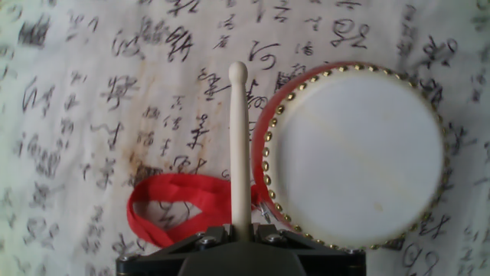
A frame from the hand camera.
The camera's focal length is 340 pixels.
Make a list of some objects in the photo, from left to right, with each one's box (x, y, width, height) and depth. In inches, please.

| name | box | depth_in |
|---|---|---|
| red ribbon | [127, 174, 104, 74] | 15.4 |
| red drum | [251, 62, 197, 187] | 11.6 |

